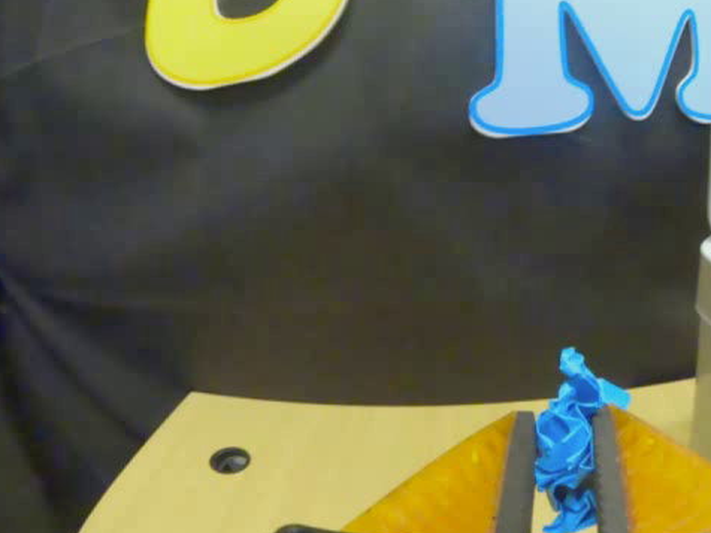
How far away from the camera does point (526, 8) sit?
381 millimetres

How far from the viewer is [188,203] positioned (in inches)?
21.91

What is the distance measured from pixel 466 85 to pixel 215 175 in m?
0.303

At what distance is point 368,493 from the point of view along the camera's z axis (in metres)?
0.462

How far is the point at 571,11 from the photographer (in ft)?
1.210

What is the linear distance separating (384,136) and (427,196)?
82 millimetres

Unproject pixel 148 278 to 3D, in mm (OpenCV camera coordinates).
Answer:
(-291, 27, 616)

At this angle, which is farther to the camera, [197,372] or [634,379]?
[197,372]

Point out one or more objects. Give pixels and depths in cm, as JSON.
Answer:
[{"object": "black cloth wall", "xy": [317, 239], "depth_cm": 52.7}, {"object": "crumpled paper", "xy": [568, 441], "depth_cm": 12.1}]

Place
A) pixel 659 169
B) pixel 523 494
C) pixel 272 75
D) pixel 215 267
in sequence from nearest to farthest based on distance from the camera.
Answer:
1. pixel 523 494
2. pixel 659 169
3. pixel 272 75
4. pixel 215 267

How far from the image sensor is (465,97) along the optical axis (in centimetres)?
43.3

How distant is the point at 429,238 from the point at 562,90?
0.219 meters

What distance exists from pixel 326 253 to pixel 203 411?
34.7 centimetres

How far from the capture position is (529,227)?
458 mm

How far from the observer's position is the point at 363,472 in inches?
19.52

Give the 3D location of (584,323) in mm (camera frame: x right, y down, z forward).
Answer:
(249, 77, 484)

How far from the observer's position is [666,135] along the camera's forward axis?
1.269 ft

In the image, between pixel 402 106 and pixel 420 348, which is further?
pixel 420 348
